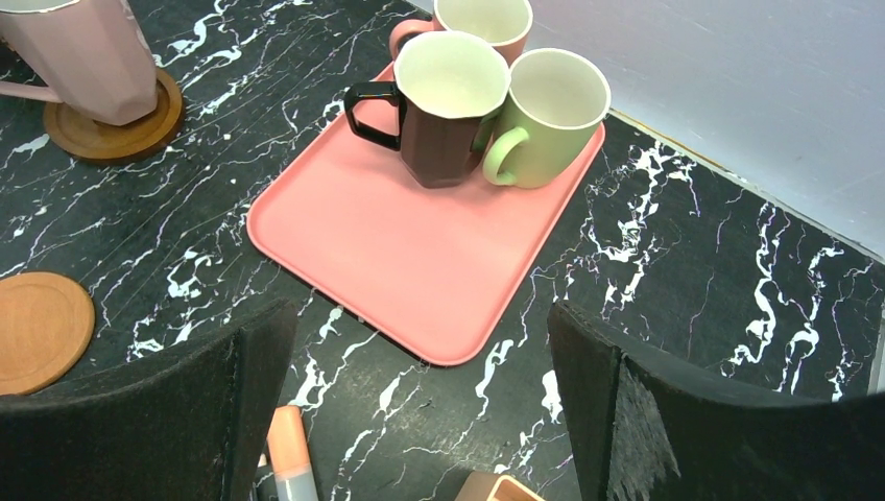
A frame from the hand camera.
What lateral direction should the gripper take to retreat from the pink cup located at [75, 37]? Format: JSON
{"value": "right"}
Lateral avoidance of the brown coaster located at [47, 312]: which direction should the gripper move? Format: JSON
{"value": "right"}
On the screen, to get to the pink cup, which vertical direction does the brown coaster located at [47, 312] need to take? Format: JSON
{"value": "up"}
